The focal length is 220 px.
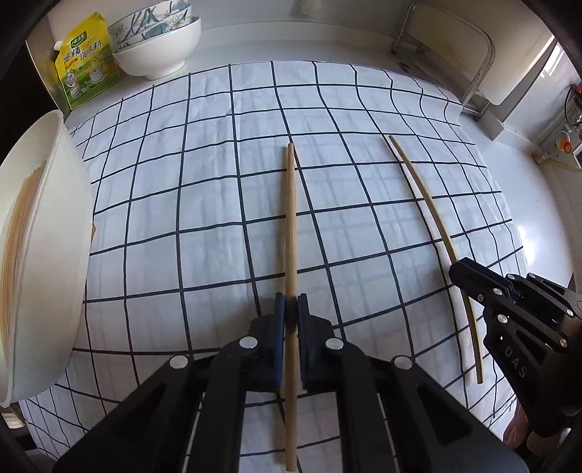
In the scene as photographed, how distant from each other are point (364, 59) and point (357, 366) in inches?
16.55

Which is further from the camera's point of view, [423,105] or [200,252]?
[423,105]

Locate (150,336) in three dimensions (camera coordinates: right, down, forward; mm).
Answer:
(-89, 59, 113)

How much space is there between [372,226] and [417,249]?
4.1 cm

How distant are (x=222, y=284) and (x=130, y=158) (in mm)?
154

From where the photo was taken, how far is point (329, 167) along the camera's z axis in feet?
0.545

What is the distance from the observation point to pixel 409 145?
186 millimetres

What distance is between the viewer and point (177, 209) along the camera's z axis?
143 millimetres

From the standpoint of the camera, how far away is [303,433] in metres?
0.101

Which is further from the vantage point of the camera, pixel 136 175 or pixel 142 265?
pixel 136 175

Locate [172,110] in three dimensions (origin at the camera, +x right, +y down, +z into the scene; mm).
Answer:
(-122, -138, 176)

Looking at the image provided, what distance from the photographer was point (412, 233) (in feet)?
0.503

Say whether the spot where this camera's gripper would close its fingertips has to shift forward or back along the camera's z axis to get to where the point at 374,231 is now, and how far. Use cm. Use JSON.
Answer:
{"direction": "forward", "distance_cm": 2.0}

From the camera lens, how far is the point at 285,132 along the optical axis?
0.176 m

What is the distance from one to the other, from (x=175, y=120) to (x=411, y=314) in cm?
26.4

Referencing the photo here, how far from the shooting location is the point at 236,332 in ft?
0.395

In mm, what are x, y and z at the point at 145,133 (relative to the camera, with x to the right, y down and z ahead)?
(-145, -110, 168)

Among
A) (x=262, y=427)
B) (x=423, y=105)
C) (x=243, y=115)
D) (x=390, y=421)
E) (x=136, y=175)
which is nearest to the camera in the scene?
(x=390, y=421)

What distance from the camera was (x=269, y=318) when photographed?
0.317 ft

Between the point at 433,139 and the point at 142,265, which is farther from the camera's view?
the point at 433,139

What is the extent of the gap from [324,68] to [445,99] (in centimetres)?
17.4

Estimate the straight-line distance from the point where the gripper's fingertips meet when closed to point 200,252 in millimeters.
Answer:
65

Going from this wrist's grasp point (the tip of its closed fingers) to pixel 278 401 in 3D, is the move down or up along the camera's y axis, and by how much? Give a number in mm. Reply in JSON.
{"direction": "down", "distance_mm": 59}

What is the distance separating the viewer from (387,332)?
0.418ft

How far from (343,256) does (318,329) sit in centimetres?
6.3

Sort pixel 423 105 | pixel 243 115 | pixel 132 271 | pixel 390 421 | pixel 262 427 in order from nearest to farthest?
pixel 390 421 → pixel 262 427 → pixel 132 271 → pixel 243 115 → pixel 423 105

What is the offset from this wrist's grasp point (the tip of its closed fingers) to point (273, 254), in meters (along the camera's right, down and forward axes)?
(-0.010, -0.028, 0.008)
